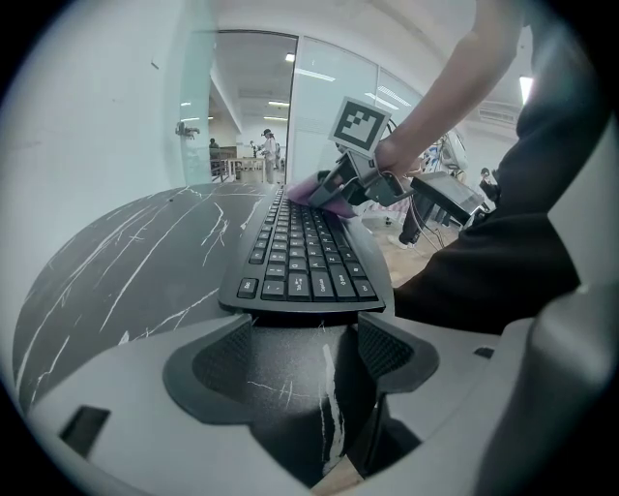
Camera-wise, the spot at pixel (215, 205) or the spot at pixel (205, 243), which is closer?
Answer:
The spot at pixel (205, 243).
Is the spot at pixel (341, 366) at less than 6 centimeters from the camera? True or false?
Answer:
False.
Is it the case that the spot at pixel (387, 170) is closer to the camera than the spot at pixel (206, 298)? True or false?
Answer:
False.
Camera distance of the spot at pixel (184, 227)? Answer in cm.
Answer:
Roughly 21.4 centimeters.
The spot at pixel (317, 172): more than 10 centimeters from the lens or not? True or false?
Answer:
True.
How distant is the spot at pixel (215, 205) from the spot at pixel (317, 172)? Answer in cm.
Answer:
Roughly 25.3 centimeters.
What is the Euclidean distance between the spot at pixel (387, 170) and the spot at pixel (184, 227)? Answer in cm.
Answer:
Roughly 35.5 centimeters.
